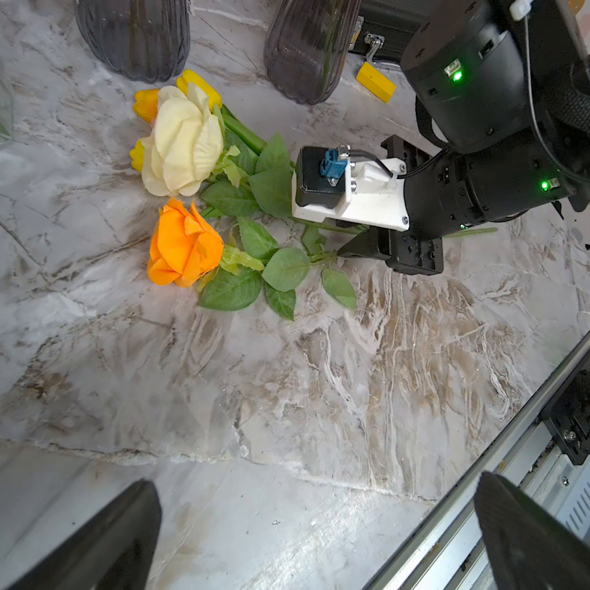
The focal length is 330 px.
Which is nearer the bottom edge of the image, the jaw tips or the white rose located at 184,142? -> the jaw tips
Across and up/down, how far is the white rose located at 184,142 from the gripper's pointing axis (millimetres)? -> 101 mm left and 79 mm up
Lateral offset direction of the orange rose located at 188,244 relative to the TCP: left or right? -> left
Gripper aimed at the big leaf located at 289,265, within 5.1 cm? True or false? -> true
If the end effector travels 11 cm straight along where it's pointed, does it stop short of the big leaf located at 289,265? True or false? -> true
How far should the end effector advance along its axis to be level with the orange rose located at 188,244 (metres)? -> around 0.182 m
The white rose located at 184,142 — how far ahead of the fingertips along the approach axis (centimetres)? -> around 21.5 cm
